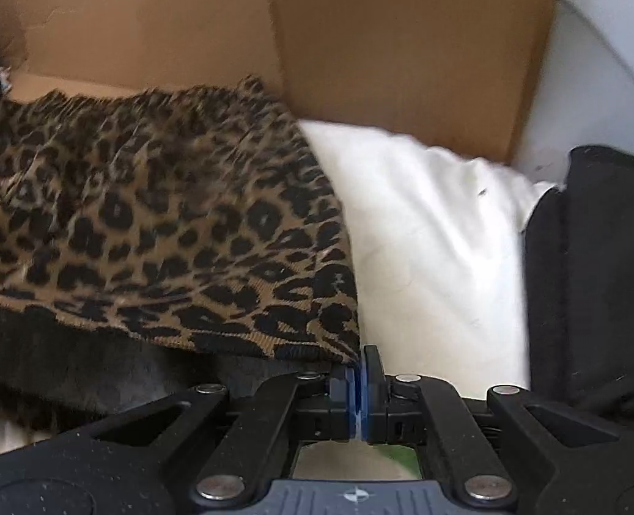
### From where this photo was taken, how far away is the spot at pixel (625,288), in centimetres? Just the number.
24.4

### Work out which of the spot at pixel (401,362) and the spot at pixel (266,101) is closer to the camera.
spot at pixel (401,362)

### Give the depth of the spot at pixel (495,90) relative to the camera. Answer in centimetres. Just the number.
37.2

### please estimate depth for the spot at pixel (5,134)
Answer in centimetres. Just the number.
39.3

